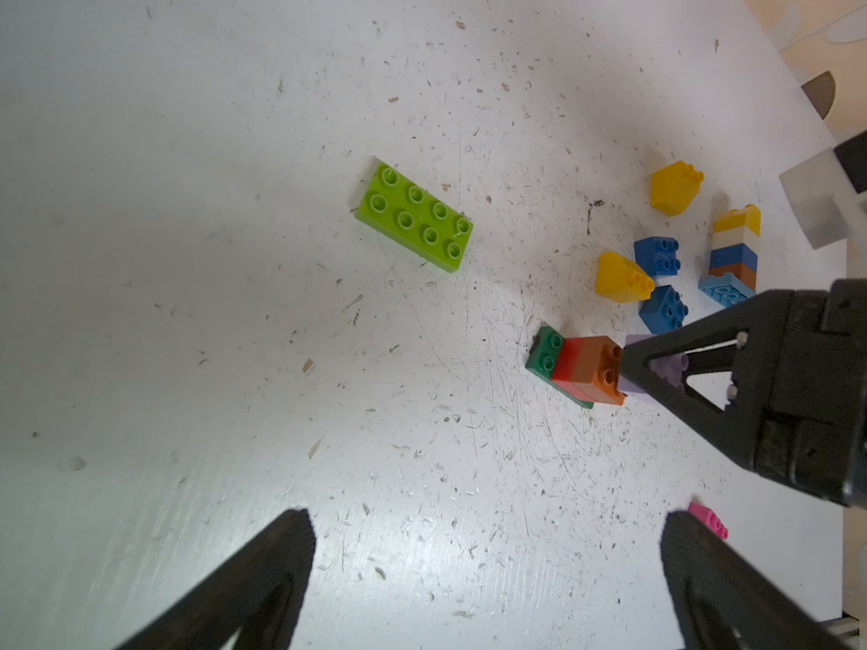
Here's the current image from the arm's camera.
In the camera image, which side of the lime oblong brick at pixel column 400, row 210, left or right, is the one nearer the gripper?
Right

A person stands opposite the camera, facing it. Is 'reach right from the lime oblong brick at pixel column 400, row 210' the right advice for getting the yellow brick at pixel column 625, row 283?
No

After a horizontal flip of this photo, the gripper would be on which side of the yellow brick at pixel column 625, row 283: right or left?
Right

